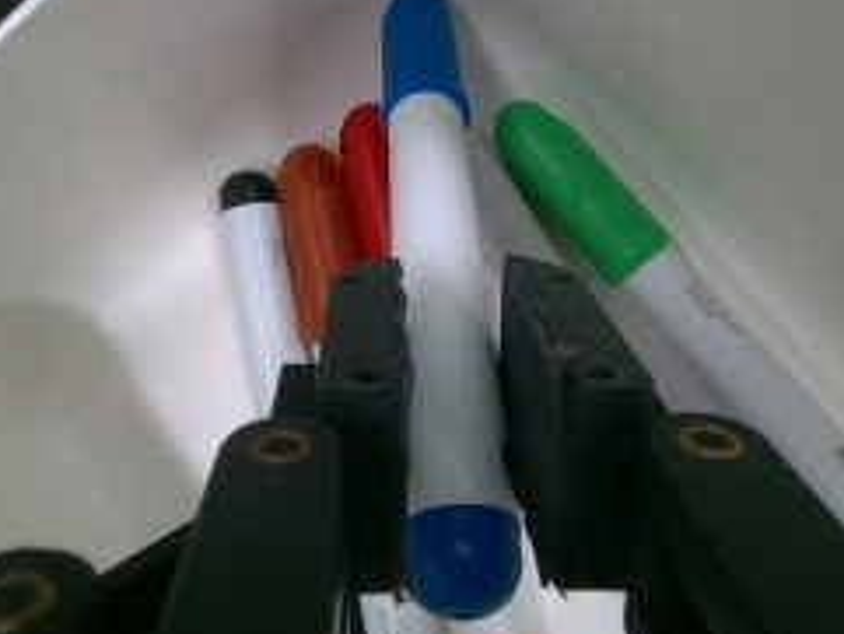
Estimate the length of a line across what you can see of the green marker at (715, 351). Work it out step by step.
Physical size: about 1.4 cm
Endpoints: (696, 370), (744, 324)
Size in pixels = sqrt((744 - 696)^2 + (370 - 324)^2) = 66 px
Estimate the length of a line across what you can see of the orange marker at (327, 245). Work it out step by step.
Physical size: about 1.6 cm
Endpoints: (288, 252), (356, 240)
Size in pixels = sqrt((356 - 288)^2 + (252 - 240)^2) = 69 px
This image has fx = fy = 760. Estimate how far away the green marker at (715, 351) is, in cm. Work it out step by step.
Depth = focal length * physical size / size in pixels = 760 * 1.4 / 66 = 16.1 cm
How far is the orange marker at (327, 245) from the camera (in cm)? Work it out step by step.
Depth = focal length * physical size / size in pixels = 760 * 1.6 / 69 = 17.6 cm
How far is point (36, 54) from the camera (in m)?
0.125
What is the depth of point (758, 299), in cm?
17.2
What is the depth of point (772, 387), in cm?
16.1
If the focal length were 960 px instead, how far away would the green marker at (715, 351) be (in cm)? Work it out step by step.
Depth = focal length * physical size / size in pixels = 960 * 1.4 / 66 = 20.4 cm
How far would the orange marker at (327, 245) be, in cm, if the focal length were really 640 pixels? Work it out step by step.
Depth = focal length * physical size / size in pixels = 640 * 1.6 / 69 = 14.8 cm
